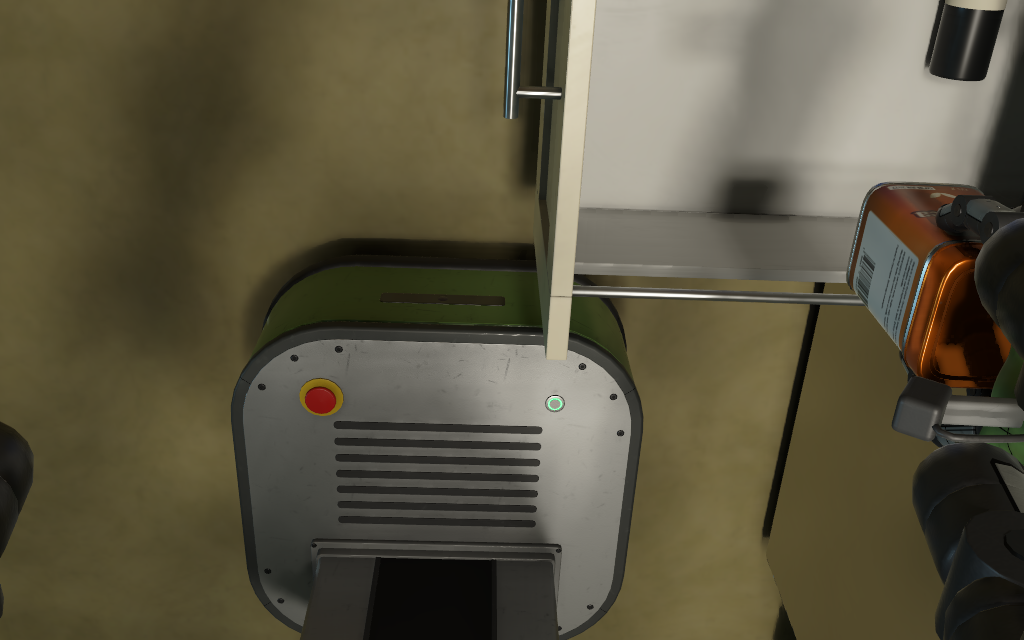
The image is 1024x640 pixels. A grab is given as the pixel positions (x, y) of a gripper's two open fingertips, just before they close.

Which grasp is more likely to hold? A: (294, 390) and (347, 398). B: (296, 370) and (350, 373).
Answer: A

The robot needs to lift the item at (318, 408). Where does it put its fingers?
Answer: [[283, 396], [356, 399]]

